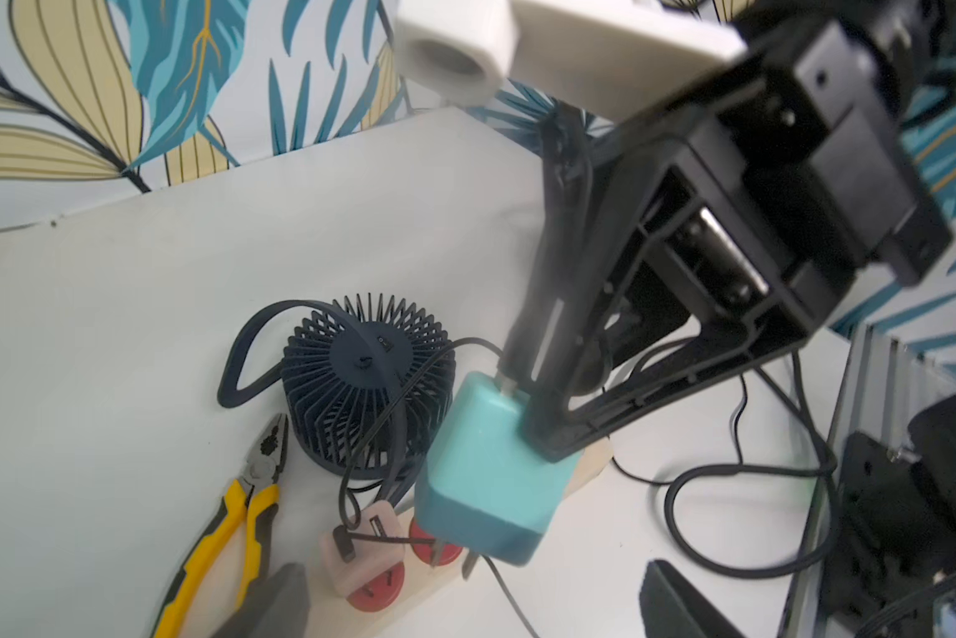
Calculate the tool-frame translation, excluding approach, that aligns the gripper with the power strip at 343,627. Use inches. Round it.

Left: 3 in and down: 6 in

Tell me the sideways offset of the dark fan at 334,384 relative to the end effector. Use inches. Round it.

Left: 4 in

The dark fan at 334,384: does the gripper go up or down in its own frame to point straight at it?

Down

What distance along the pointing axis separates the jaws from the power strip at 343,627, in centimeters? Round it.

Around 8 cm

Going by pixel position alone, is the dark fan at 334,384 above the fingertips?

Yes

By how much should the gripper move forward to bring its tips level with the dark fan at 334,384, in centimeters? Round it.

Around 19 cm

